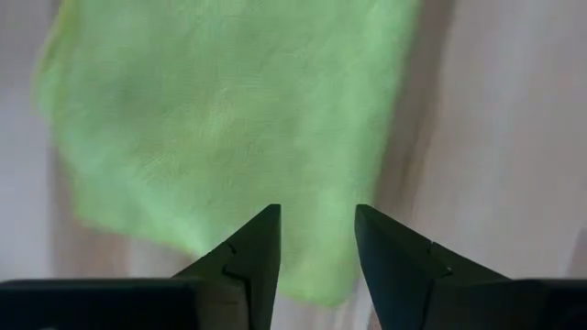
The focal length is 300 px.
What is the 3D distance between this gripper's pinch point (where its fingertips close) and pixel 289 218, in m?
0.042

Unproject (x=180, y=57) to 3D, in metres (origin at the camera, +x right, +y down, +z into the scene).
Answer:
(-0.054, -0.052, 0.138)

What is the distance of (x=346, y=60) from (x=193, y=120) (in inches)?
3.06

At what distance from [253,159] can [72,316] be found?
0.367 feet

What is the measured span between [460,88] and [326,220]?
0.088m

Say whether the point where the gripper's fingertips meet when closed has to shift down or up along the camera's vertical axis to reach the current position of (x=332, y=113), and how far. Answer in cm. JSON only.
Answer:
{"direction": "up", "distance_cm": 4.5}

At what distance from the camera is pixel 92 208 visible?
0.497 ft

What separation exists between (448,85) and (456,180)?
4.5cm

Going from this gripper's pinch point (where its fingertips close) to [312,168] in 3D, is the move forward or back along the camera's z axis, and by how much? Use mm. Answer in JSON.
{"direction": "forward", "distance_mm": 35}

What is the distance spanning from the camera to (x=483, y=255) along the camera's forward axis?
0.489 feet

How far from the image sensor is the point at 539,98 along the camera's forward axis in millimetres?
136

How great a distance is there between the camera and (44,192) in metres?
0.151

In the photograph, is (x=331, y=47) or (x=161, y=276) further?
(x=161, y=276)

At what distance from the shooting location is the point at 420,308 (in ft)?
0.207

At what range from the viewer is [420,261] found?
2.56 inches

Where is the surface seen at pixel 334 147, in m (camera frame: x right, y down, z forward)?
(0.018, -0.010, 0.143)

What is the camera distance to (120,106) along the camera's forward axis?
0.468 ft

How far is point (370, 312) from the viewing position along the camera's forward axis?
15.6 centimetres

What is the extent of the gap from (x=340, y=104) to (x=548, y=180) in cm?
10.7

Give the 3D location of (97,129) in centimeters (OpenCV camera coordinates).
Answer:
(-9.8, -1.9, 14.5)

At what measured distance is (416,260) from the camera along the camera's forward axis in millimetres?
65

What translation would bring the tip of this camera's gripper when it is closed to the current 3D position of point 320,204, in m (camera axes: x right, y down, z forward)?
(0.002, -0.001, 0.038)
